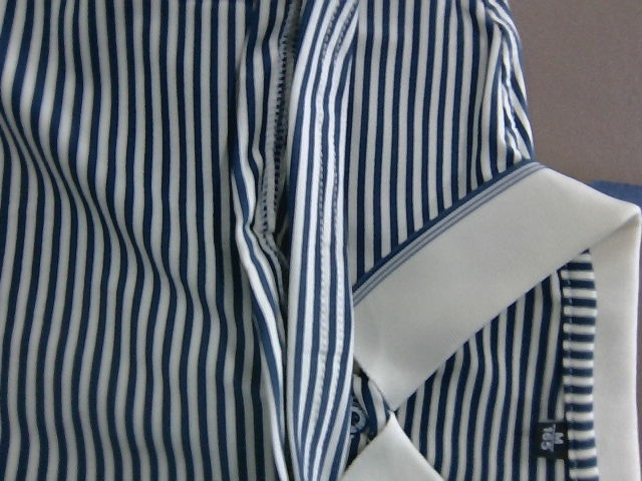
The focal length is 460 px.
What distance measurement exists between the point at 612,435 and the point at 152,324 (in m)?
0.172

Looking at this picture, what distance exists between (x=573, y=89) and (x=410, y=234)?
0.091 meters

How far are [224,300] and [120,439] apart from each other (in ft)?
0.190

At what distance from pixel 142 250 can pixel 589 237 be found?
155mm

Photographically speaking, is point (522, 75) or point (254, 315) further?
point (522, 75)

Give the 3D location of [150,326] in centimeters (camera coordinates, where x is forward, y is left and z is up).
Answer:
(15.8, 5.8, -3.0)

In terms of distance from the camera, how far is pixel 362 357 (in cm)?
16.3

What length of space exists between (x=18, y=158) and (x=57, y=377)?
7.6 cm

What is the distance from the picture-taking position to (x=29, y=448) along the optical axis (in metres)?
0.156

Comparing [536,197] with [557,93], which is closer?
[536,197]

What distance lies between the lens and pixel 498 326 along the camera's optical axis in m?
0.172

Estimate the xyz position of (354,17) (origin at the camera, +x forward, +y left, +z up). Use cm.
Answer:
(17.2, -1.2, 8.2)

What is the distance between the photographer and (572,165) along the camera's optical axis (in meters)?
0.184

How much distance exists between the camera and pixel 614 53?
0.619 ft

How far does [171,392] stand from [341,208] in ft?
0.281

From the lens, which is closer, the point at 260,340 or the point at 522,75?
the point at 260,340

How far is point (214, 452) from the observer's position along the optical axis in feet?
0.520

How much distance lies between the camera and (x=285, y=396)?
0.498ft

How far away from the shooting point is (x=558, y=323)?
170 millimetres

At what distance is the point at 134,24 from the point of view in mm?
162

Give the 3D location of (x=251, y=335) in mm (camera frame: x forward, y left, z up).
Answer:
(160, 25, -33)
